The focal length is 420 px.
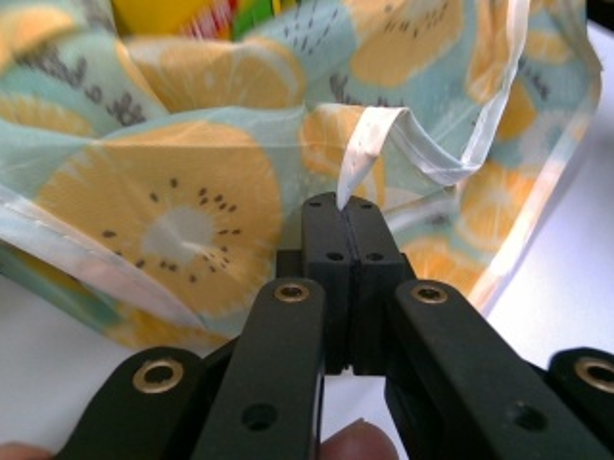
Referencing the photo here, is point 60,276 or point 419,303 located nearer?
point 419,303

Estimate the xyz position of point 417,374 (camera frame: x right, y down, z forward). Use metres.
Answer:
(0.018, 0.024, 0.069)

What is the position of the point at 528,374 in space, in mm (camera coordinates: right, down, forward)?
(29, 19, 55)

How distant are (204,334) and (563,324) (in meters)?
0.13

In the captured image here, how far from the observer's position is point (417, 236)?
135 mm

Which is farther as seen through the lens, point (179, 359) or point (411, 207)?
point (411, 207)

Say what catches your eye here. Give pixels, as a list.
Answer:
- bag (162, 202)

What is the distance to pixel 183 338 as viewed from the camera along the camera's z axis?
102mm

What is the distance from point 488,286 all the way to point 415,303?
84 mm

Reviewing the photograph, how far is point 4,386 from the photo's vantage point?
0.10 m

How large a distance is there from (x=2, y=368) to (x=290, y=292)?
0.09 meters

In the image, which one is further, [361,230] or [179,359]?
[361,230]

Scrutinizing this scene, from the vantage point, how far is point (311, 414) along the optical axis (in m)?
0.05

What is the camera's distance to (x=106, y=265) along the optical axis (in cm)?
8.8

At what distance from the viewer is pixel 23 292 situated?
0.12 metres

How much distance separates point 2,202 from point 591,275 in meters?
0.20

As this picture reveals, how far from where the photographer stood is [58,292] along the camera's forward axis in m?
0.11

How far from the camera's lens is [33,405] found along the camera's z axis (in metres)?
0.10
